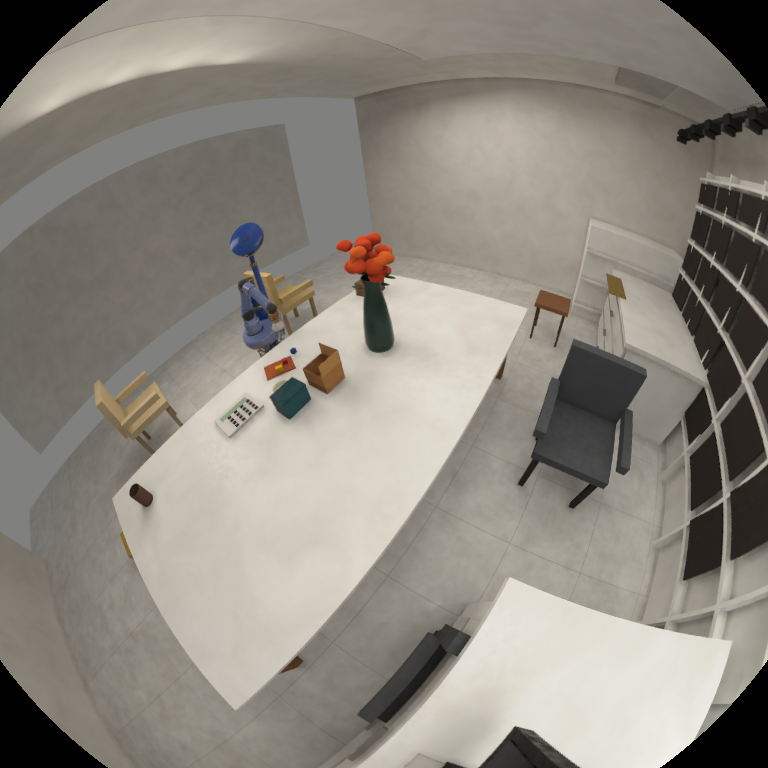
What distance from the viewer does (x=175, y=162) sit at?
10.279ft

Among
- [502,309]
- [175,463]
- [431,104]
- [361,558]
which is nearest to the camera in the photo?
[361,558]

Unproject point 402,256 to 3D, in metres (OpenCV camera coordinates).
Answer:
(0.369, -2.540, 5.289)

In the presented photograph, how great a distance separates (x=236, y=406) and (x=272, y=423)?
1.071 feet

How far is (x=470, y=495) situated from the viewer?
190.6 centimetres

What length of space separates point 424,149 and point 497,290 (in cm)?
266.4

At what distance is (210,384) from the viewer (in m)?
3.126

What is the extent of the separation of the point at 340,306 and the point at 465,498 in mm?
1897

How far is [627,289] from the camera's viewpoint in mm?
2178

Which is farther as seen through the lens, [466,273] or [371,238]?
[466,273]

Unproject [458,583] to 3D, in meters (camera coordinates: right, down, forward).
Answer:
(0.476, 1.274, 1.469)

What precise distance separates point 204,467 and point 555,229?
193.41 inches

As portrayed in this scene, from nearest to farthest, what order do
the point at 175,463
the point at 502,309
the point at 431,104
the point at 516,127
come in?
the point at 175,463
the point at 502,309
the point at 516,127
the point at 431,104

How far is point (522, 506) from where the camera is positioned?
69.80 inches

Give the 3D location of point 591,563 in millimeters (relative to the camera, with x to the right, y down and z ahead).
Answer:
(1454, 1258, 1340)

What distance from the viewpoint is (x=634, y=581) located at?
1119 millimetres

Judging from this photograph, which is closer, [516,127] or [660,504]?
[660,504]

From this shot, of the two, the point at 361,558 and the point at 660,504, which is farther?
the point at 660,504

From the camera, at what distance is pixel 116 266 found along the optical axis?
316.1cm

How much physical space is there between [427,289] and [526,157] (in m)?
2.839

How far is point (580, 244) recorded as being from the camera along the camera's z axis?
315.2 cm

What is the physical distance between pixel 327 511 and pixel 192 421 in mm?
1211

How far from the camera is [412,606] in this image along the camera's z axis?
139.7 centimetres
